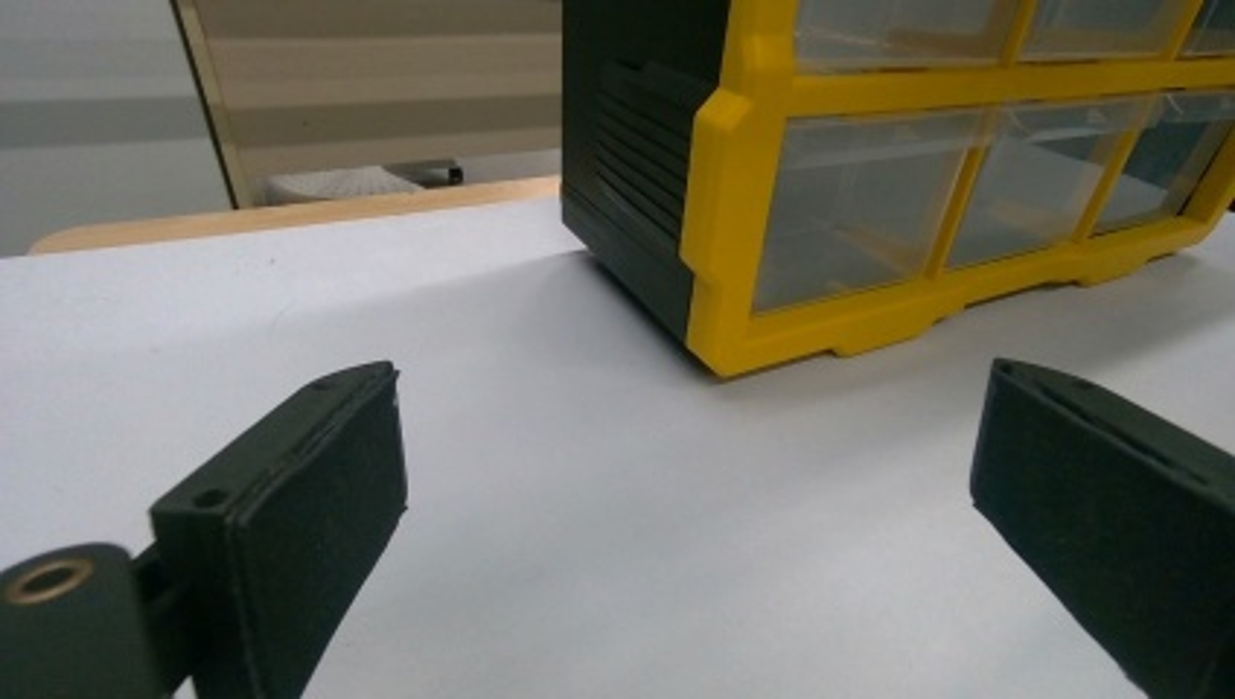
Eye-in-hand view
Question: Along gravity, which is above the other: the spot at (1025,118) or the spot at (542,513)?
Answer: spot at (1025,118)

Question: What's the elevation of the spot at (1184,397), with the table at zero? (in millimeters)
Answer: 0

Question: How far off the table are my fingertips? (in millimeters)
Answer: 85

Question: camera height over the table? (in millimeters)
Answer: 151

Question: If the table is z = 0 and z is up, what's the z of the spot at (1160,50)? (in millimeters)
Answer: 127

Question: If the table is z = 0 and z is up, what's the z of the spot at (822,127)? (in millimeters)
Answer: 104

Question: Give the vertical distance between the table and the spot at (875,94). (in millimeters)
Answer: 114

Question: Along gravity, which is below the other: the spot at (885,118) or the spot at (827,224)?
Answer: spot at (827,224)

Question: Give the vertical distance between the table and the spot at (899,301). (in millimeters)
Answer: 24

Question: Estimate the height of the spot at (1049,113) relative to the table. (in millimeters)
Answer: 104

